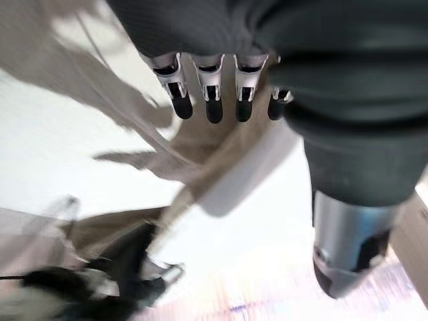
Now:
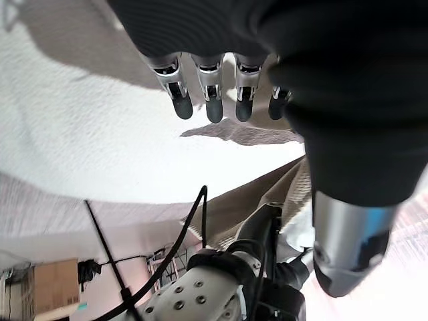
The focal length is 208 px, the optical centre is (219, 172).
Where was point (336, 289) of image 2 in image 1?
on the gripper
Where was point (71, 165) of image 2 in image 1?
out of view
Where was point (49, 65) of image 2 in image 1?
out of view
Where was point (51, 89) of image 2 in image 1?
out of view
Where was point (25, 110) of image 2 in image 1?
out of view
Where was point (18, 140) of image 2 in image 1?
out of view
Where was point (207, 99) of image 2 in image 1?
on the gripper
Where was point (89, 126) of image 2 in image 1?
out of view
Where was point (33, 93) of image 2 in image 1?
out of view
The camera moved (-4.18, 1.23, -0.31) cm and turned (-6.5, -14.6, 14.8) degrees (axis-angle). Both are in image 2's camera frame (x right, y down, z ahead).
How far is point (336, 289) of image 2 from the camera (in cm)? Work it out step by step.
In image 1: it moves with the camera, so can't triangulate
Depth by eye ≈ 11.7 cm
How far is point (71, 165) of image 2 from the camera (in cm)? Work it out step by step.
In image 1: out of view, so can't triangulate
Depth by eye ≈ 29.9 cm
